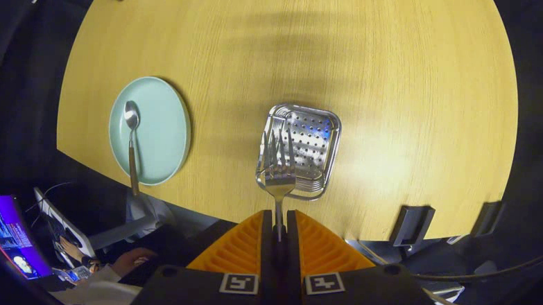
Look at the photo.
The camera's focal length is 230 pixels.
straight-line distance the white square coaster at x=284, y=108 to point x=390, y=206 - White square coaster not found.
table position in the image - x=388, y=74
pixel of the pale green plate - x=163, y=131
